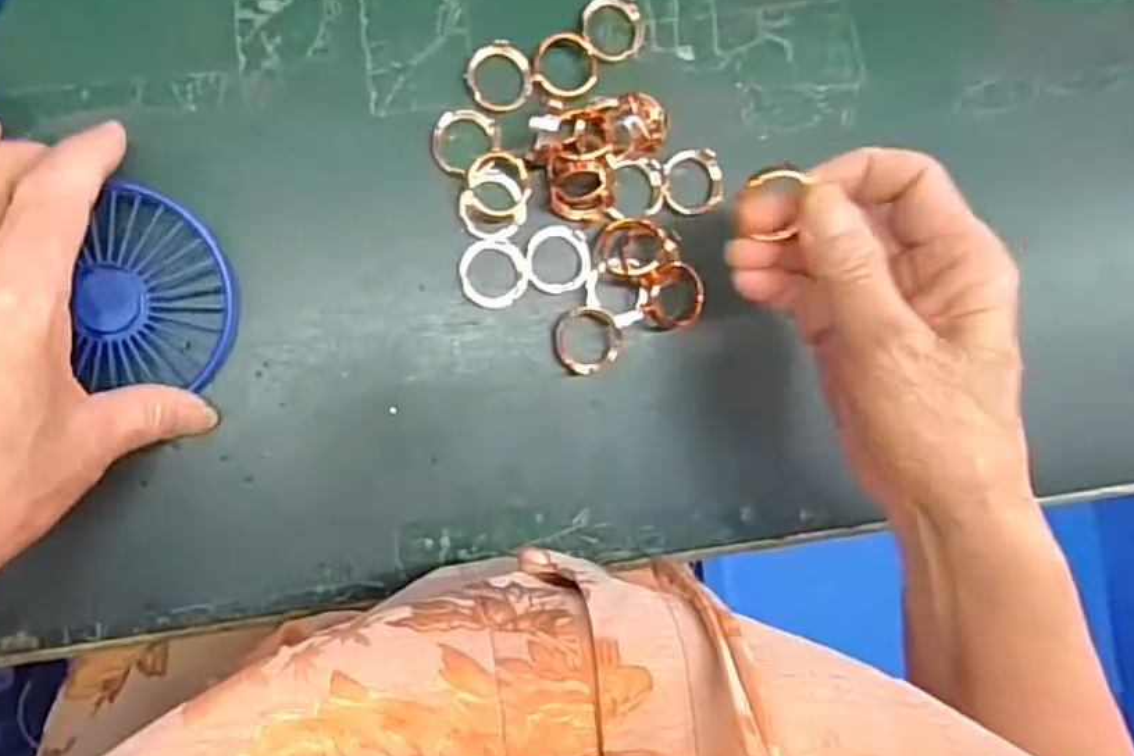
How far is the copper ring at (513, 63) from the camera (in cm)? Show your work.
Endpoints: (498, 41), (498, 115)
Real size: about 3.1 cm
Size in pixels = 115 - 41 = 74 px
Focal length: about 830 px
Distance = focal length * real size / size in pixels = 830 * 3.1 / 74 = 34.8 cm
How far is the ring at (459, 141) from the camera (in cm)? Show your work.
Endpoints: (429, 142), (499, 142)
Real size: about 2.9 cm
Size in pixels = 499 - 429 = 70 px
Distance = focal length * real size / size in pixels = 830 * 2.9 / 70 = 34.4 cm
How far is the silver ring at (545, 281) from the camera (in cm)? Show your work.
Endpoints: (559, 224), (559, 295)
Real size: about 3.0 cm
Size in pixels = 295 - 224 = 71 px
Distance = focal length * real size / size in pixels = 830 * 3.0 / 71 = 35.1 cm
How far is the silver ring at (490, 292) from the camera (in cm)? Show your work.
Endpoints: (493, 236), (493, 310)
Real size: about 3.1 cm
Size in pixels = 310 - 236 = 74 px
Distance = focal length * real size / size in pixels = 830 * 3.1 / 74 = 34.8 cm
